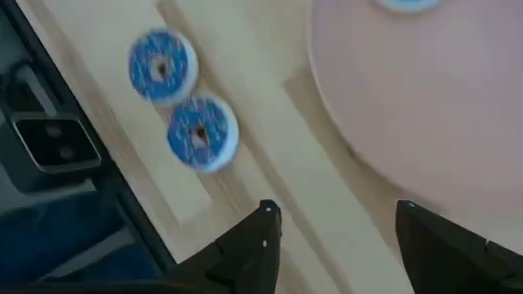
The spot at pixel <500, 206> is 2.6 centimeters above the work surface.
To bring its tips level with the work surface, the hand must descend 9.4 centimeters.
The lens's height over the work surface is 20.0 centimeters.
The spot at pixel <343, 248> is 0.0 centimeters above the work surface.
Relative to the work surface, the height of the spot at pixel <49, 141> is 3.8 centimeters.
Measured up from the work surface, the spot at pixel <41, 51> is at 0.0 centimeters.
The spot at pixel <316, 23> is 2.4 centimeters above the work surface.
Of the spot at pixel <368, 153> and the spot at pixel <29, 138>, the spot at pixel <368, 153> is lower.
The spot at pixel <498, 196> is 2.3 centimeters above the work surface.
